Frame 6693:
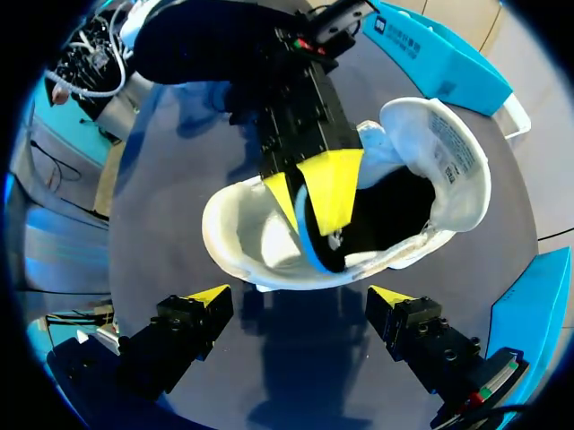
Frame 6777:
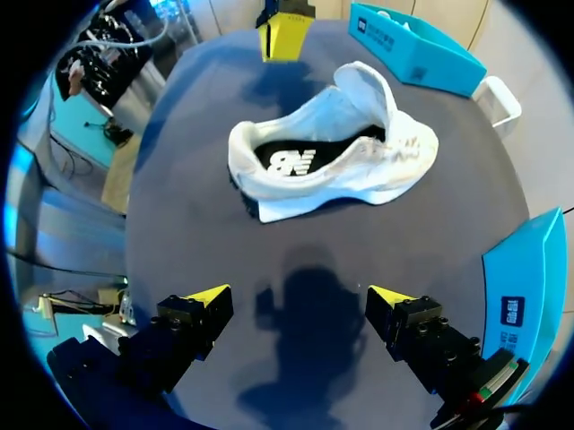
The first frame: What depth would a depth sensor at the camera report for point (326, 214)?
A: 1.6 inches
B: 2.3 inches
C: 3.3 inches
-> C
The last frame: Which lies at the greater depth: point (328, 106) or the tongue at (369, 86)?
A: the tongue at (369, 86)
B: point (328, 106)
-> B
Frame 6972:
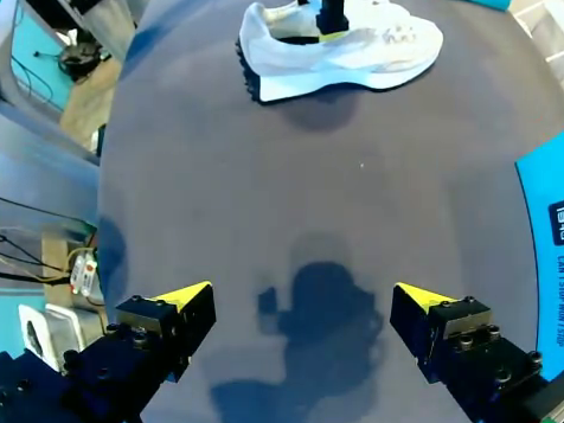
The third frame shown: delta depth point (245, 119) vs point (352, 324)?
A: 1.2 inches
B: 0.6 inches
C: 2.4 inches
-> C
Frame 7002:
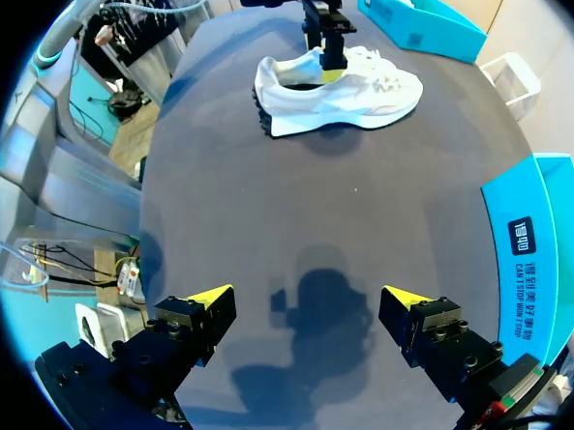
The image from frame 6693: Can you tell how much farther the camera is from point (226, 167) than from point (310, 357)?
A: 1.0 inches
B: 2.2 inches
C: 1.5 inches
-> B
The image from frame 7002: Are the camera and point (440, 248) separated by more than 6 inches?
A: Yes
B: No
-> A
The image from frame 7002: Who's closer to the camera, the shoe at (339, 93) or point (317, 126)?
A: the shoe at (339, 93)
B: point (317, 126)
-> A
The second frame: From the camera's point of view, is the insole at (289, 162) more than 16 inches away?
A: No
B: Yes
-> A
